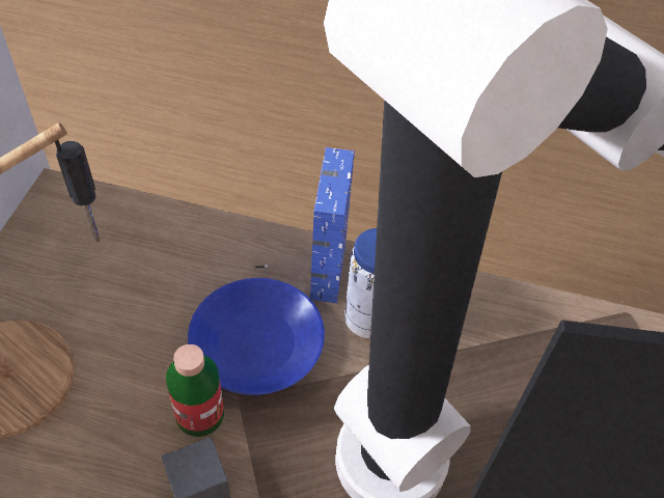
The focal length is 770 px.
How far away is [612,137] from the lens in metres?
0.62

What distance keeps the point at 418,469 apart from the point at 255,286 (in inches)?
13.39

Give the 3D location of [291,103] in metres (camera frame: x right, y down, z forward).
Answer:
(-0.123, -0.437, 2.304)

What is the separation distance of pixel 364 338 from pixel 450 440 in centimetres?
24.2

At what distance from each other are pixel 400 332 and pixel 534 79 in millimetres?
257

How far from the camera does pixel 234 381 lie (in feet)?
2.94

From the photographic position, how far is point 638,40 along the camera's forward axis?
641 mm

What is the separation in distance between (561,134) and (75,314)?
170.5 cm

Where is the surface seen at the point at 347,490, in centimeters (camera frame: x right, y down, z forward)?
(1.6, 25.9, 82.6)

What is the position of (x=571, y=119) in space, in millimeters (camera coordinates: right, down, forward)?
(157, -85, 508)

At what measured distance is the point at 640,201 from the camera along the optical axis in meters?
2.12

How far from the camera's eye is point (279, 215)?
6.670 ft

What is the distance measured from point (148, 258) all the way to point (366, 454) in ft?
1.33

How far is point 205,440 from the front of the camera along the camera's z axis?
80.7 centimetres

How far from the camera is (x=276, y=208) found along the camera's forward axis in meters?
2.05

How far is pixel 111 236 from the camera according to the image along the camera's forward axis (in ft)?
3.40

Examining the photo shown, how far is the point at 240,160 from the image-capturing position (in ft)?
7.05

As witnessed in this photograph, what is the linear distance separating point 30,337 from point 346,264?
1.326ft
